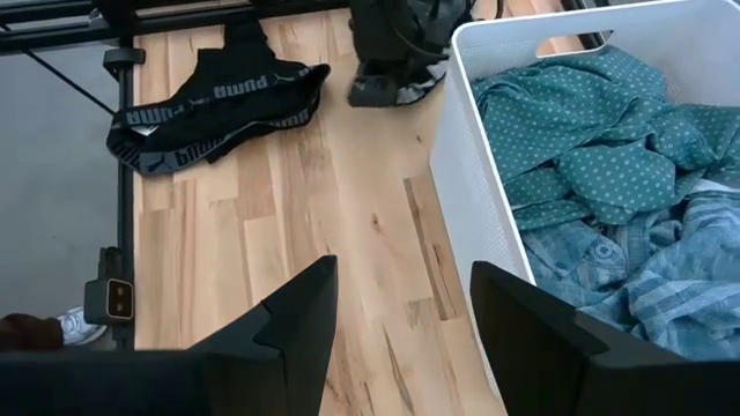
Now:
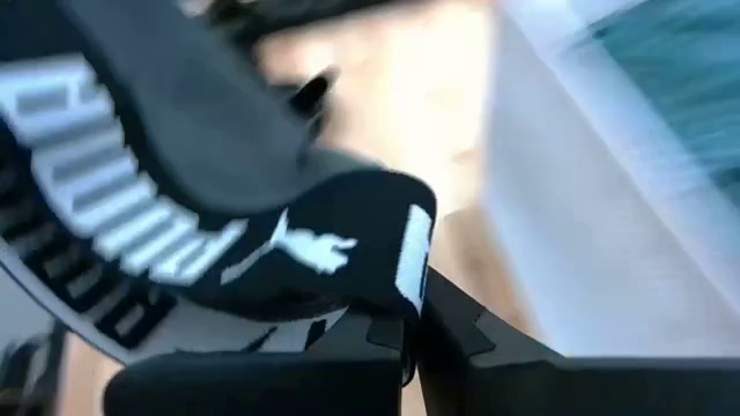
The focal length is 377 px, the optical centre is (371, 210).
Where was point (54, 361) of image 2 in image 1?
[126, 262]
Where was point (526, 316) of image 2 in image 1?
[445, 246]
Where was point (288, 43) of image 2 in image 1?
[288, 28]
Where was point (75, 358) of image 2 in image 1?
[142, 261]
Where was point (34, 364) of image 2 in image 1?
[116, 263]
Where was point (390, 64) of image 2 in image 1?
hidden
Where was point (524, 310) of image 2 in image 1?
[444, 242]
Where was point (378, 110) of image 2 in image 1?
hidden
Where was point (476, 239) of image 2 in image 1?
[420, 197]
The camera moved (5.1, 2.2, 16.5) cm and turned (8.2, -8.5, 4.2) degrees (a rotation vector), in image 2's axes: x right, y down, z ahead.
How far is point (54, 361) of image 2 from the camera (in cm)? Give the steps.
Same point in image 1: (126, 262)
Lens distortion: small
Without the rotation = (126, 262) rotated by (-8.2, 8.5, -4.2) degrees = (199, 327)
Parallax in x = 199 - 54 = 145 px
Pixels from centre = 199 - 371 = -172 px
Depth = (focal length * move right - pixels from centre * move ahead) / parallax = (377 * 5.1 - (-172) * 16.5) / 145 = (1922.7 - (-2838)) / 145 = 4760.7 / 145 = 32.8 cm
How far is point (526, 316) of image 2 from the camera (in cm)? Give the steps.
Same point in image 1: (445, 246)
Lens distortion: small
Without the rotation = (445, 246) rotated by (-8.2, 8.5, -4.2) degrees = (513, 296)
Parallax in y = 296 - 316 = -20 px
Pixels from centre = 296 - 210 = 86 px
Depth = (focal length * move down - pixels from centre * move ahead) / parallax = (377 * 2.2 - 86 * 16.5) / (-20) = (829.4 - 1419) / (-20) = -589.6 / (-20) = 29.5 cm
